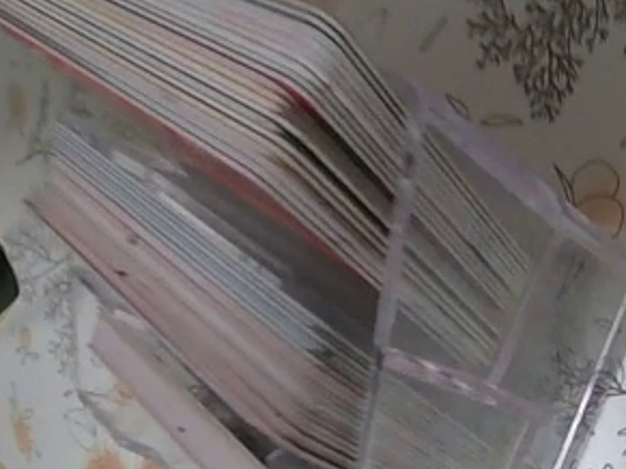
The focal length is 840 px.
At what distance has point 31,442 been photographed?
0.349m

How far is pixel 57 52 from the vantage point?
12.9 cm

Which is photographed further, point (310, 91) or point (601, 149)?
point (601, 149)

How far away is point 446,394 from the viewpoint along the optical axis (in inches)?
4.68

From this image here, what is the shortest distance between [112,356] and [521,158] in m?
0.091

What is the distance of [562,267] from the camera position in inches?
4.89

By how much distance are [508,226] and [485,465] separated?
4.4 centimetres

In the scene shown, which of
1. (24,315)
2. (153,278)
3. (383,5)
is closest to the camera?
(153,278)

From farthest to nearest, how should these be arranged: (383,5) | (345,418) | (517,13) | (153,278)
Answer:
(383,5) > (517,13) > (153,278) > (345,418)

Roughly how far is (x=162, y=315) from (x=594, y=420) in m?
0.078

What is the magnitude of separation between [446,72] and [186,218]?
0.073m

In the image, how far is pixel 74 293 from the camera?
315mm

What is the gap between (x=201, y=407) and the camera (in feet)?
0.498

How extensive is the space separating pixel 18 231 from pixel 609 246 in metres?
0.277

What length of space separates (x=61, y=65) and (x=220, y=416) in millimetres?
62

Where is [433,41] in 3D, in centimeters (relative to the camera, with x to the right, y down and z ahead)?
(2.5, -4.0, 17.8)

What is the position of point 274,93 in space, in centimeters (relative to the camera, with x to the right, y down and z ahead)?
(-0.4, -1.4, 9.0)

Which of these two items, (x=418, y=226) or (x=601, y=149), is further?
(x=601, y=149)

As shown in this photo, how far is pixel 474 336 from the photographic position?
117mm

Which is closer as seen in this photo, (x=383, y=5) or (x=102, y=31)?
(x=102, y=31)

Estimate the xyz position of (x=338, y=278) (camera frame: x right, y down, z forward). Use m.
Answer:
(0.004, 0.006, 0.115)

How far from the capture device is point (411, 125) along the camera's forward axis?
0.097 meters

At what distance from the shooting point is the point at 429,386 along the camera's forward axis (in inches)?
4.55
